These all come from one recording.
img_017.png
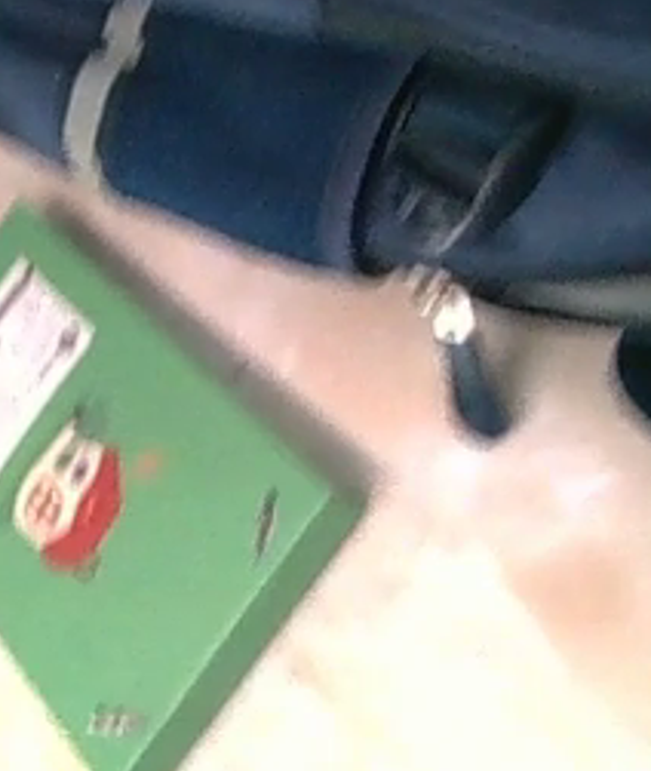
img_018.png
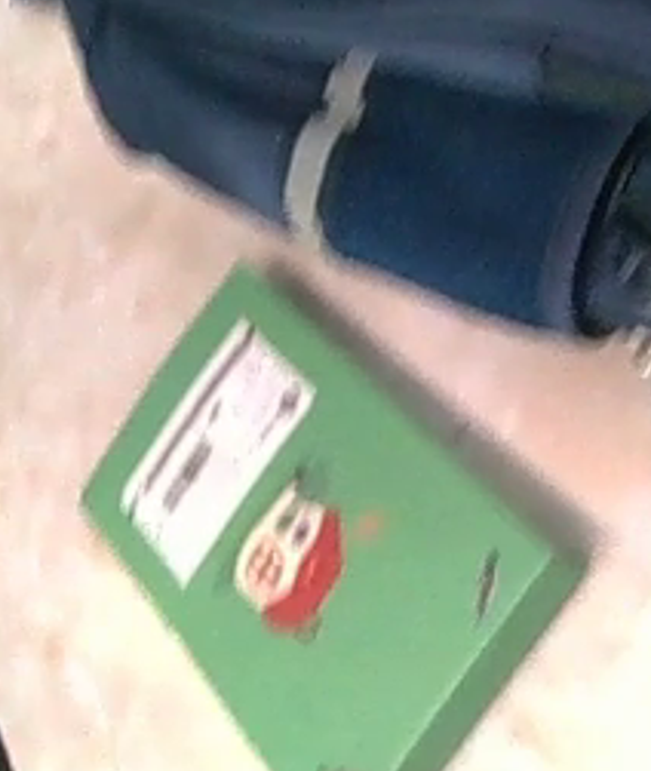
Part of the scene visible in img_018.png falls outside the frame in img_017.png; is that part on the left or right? left
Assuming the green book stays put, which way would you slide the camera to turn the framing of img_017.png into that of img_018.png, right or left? left
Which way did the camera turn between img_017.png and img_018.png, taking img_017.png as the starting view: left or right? left
